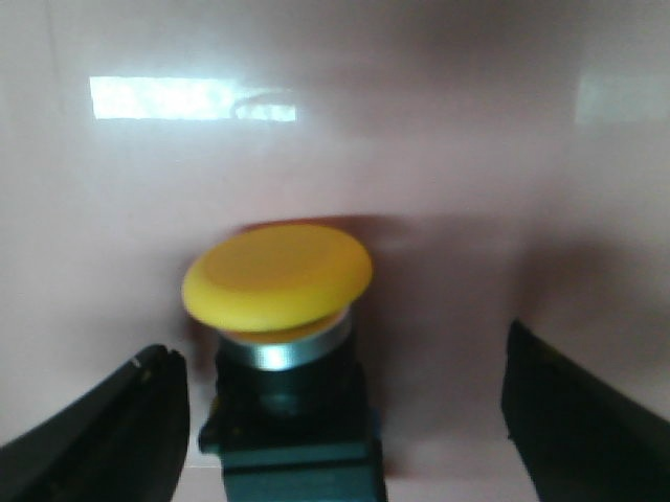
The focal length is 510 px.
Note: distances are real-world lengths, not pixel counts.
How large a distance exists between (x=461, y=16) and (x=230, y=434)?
0.102 metres

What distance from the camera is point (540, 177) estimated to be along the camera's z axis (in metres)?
0.124

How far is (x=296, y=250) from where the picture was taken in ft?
0.352

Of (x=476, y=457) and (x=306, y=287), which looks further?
(x=476, y=457)

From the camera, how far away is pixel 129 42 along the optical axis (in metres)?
0.115

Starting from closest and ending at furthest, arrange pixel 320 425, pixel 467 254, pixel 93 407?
pixel 93 407, pixel 320 425, pixel 467 254

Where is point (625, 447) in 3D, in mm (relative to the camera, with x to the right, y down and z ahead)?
(41, 29, 73)

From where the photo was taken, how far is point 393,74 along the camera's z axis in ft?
0.384

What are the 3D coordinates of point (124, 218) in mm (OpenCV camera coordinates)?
(-51, -5, 127)

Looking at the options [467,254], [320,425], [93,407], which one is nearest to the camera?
[93,407]

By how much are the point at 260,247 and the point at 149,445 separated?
0.143ft

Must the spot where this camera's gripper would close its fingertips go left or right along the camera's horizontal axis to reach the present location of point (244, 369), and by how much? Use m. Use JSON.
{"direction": "left", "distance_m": 0.020}

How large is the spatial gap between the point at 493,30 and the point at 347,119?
0.037 metres

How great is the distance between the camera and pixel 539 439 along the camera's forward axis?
10.0 cm

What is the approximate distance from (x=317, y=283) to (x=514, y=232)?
58mm

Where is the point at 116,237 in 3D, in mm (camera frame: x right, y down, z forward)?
(-53, 0, 129)

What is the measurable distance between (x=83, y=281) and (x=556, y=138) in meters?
0.121

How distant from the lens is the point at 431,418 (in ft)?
0.472

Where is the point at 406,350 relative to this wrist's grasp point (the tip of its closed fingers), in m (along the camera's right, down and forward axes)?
(0.017, -0.002, 0.021)

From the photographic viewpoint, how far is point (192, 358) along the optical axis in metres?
0.138

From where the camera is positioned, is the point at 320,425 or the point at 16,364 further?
the point at 16,364

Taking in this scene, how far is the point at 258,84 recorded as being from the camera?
11.7 centimetres

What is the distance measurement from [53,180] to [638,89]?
0.452 ft

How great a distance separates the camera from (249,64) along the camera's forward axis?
116mm

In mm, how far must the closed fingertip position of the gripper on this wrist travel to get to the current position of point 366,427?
12

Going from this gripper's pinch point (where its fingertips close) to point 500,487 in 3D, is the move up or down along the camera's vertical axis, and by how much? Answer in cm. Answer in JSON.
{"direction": "down", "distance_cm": 4.0}

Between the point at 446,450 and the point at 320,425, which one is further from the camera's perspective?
the point at 446,450
